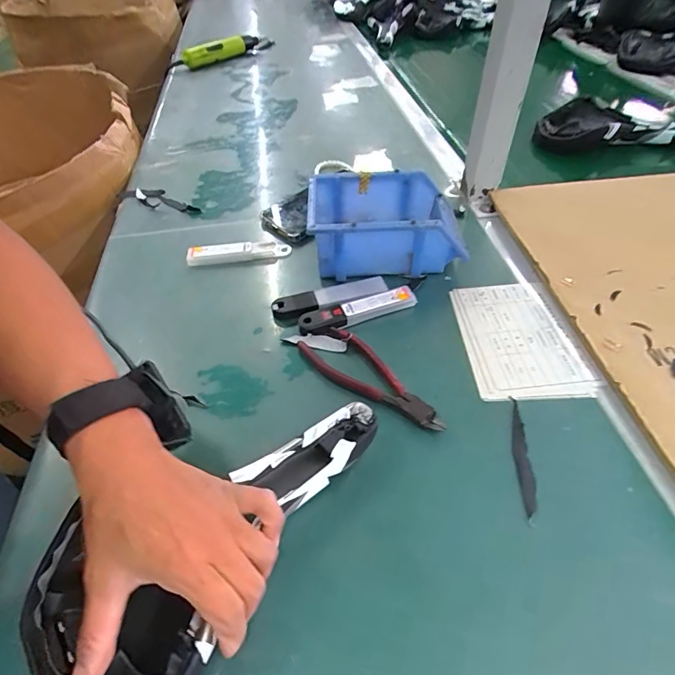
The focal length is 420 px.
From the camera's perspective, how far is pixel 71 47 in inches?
52.89

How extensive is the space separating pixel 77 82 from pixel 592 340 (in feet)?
3.822

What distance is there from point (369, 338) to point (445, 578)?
0.222 m

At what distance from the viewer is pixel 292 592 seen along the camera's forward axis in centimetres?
29.6

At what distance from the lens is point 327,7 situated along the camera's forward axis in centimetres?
139.4

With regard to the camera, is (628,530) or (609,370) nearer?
(628,530)

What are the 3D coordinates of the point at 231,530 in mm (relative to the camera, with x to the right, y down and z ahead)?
(-66, 121, 265)

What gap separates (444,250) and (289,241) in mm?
203

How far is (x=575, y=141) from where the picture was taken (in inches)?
26.22

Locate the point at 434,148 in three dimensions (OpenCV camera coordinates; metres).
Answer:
(0.168, -0.328, 0.734)

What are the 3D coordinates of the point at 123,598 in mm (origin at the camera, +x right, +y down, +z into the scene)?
(-120, 146, 237)

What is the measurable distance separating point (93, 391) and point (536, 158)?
73.7cm

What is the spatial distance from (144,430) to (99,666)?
0.127 m

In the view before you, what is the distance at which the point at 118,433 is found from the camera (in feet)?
0.862

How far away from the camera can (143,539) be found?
237 millimetres

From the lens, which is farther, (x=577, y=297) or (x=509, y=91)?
(x=509, y=91)

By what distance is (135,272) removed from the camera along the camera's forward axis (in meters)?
0.595

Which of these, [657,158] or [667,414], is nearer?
[667,414]

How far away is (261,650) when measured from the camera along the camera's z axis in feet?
0.895

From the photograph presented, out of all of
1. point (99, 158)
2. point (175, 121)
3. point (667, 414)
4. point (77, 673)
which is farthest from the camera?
point (175, 121)

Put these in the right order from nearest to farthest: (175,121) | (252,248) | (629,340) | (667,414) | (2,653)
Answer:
(2,653), (667,414), (629,340), (252,248), (175,121)

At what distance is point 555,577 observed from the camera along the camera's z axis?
293 millimetres

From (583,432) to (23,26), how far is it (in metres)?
1.891
